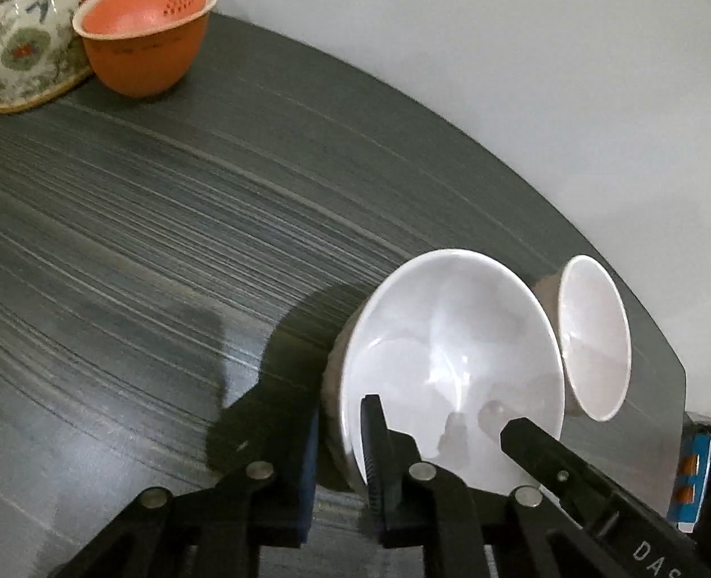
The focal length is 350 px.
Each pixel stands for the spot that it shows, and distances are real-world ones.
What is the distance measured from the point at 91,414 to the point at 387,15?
0.310 metres

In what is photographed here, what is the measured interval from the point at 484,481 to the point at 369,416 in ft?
0.297

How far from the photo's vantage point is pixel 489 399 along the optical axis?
0.524 feet

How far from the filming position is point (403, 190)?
224 mm

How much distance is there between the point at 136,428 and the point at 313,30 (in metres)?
0.298

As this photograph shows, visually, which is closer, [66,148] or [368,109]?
[66,148]

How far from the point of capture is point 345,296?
7.30 inches

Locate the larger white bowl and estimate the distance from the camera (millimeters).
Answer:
(449, 354), 168 millimeters

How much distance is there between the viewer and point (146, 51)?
0.122 metres

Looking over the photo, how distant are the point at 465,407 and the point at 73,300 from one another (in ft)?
0.669

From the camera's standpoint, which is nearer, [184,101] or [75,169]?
[75,169]

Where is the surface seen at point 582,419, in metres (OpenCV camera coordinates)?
(0.203, 0.112, 0.245)

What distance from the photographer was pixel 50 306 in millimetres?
121

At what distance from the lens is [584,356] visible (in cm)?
23.4

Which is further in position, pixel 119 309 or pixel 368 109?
pixel 368 109

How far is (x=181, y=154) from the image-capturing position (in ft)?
0.556

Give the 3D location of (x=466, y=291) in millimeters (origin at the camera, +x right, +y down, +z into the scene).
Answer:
(50, 1, 152)

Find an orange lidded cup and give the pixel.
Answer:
(146, 34)

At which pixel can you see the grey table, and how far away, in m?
(92, 260), 0.136 m

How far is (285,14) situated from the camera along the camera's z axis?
8.37 inches

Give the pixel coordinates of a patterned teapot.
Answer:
(27, 34)
